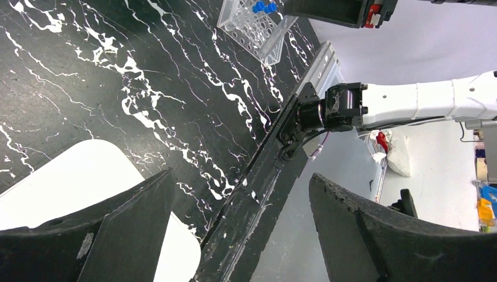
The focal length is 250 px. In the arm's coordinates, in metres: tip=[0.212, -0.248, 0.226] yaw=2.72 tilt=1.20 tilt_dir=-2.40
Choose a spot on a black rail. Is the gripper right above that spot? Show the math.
Black rail: pixel (264, 183)
Spot straight below the gripper: (117, 177)
Offset right in the image ≈ 0.268 m
Offset up in the image ≈ -0.005 m
Image right, in the arm's axes = (cos(yaw), sin(yaw)) = (cos(2.72), sin(2.72)) = (-0.912, 0.409)
Image up, in the arm's axes = (-sin(yaw), cos(yaw)) = (-0.409, -0.912)
Move = offset right × image right + offset up × image up = 0.268 × (-0.912, 0.409) + (-0.005) × (-0.409, -0.912) = (-0.242, 0.114) m
Target = tip + move = (0.212, -0.248) + (-0.242, 0.114) = (-0.030, -0.134) m
Distance to move = √((-0.242)² + 0.114²) = 0.268 m
Lined up (within 0.02 m)? 0.268 ≥ 0.02, so no
